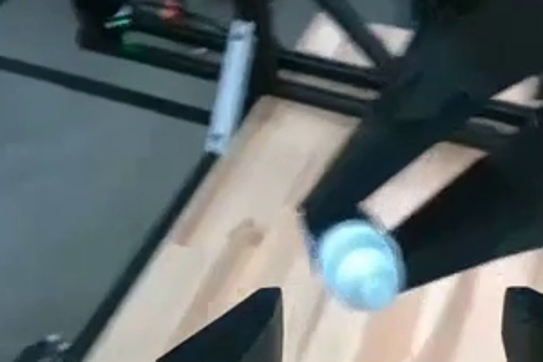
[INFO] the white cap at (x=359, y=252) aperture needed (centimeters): 1.8
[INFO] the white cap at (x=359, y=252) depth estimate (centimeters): 12.9
